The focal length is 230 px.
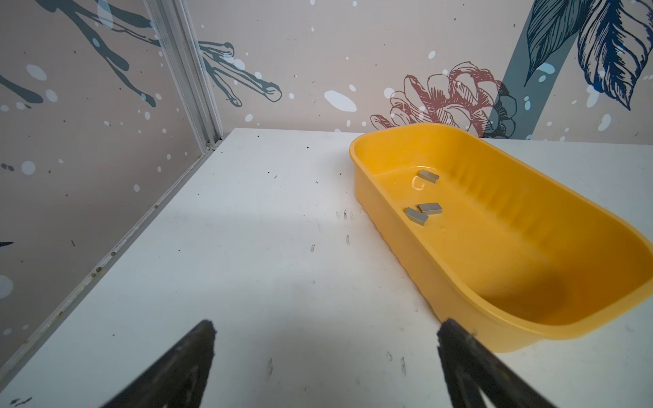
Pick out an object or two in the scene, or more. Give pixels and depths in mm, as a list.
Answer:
- yellow tray (495, 247): 242 mm

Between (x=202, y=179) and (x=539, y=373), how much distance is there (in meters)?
0.406

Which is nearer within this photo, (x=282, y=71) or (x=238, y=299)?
(x=238, y=299)

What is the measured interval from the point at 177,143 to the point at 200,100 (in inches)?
3.55

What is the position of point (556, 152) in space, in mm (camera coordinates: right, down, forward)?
(388, -72, 383)

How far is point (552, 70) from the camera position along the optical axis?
0.380 meters

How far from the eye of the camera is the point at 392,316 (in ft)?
0.637

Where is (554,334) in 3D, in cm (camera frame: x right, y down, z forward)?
(12.3, 6.8, 12.3)

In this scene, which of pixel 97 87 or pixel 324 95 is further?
pixel 324 95

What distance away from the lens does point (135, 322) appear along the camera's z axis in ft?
0.635

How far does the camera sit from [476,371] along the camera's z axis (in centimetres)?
7.0

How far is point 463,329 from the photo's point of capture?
0.086m

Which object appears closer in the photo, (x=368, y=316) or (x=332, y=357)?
(x=332, y=357)

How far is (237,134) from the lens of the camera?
0.448 m

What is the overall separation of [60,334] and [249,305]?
15.2 centimetres

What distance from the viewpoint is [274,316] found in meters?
0.196

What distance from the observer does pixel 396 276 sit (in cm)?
22.1

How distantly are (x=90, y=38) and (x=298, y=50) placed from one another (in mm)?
272
